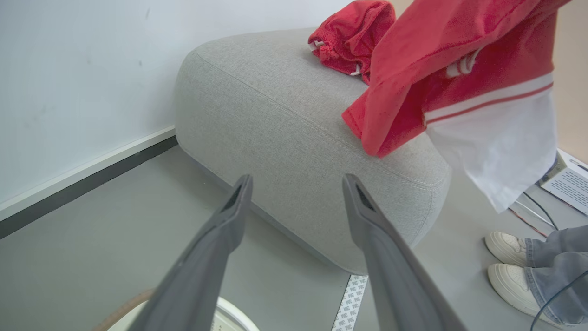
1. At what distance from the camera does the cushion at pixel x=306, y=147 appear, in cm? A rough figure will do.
34cm
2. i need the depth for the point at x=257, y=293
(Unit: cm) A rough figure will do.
43cm
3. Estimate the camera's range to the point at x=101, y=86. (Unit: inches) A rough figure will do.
16in
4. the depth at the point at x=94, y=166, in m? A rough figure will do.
0.45m
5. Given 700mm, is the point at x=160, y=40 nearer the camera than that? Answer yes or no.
Yes
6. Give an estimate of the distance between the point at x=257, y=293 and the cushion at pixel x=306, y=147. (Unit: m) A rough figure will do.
0.30m
